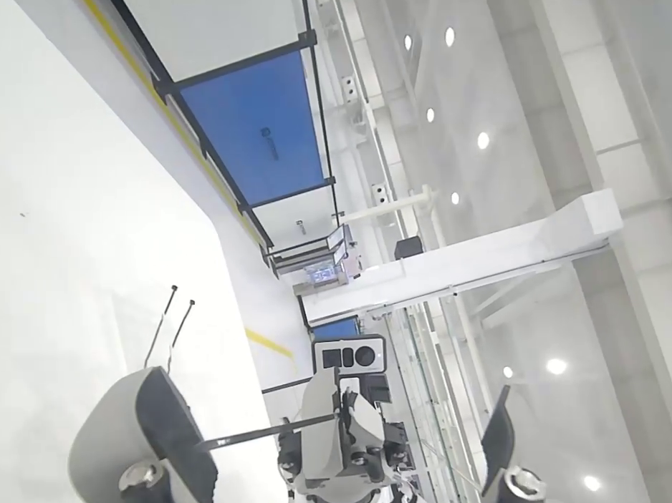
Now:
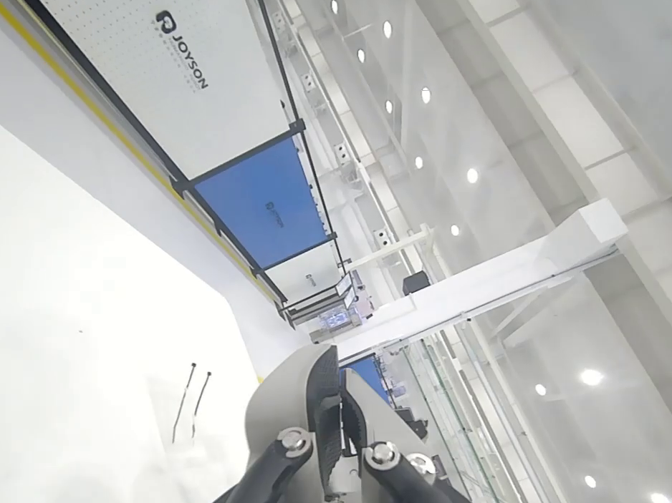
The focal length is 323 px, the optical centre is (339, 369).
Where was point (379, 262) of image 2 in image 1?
[373, 220]
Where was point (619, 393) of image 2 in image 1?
[578, 384]
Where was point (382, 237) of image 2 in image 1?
[380, 193]
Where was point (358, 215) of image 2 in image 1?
[358, 164]
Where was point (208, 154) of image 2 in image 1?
[199, 57]
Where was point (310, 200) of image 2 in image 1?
[312, 134]
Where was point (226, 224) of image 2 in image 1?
[213, 145]
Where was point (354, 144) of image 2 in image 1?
[365, 80]
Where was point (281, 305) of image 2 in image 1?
[266, 250]
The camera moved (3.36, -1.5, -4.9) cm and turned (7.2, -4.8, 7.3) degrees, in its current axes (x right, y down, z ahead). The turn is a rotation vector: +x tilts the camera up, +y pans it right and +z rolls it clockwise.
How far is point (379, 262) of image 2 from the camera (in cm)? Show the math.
Match in image 1: (373, 220)
Lens distortion: small
With the camera's turn undone = (373, 220) rotated by (-7.2, 4.8, -7.3) degrees = (382, 261)
Parallax in x = 382 - 379 = 3 px, too small to triangulate
Estimated depth: about 521.9 cm
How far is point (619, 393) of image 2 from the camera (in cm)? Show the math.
Match in image 1: (578, 384)
Lens distortion: small
With the camera's turn undone = (578, 384) rotated by (-7.2, 4.8, -7.3) degrees = (628, 393)
Parallax in x = 628 - 619 = 9 px, too small to triangulate
Estimated depth: about 304.5 cm
